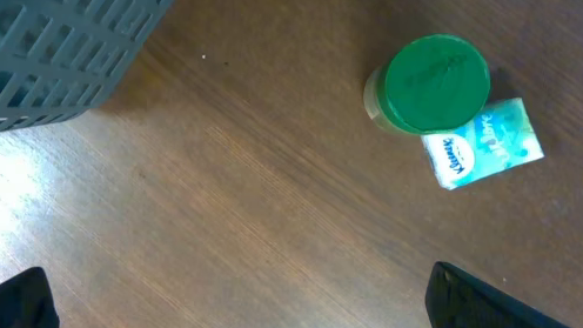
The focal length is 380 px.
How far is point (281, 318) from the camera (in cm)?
36.0
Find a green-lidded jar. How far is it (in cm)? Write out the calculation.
Position in the image: (427, 91)
Edges: (406, 45), (448, 129)
Size in pixels = sqrt((448 - 406)**2 + (129 - 45)**2) = 94 px
Actual size ~ 6.3 cm
Distance = focal length * actual size / size in pixels = 380 * 6.3 / 94 = 25.5 cm
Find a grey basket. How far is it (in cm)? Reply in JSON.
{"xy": [12, 20], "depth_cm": 18.6}
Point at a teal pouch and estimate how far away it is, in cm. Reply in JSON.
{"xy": [493, 145], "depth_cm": 29.8}
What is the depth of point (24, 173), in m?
0.394
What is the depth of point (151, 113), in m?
0.371
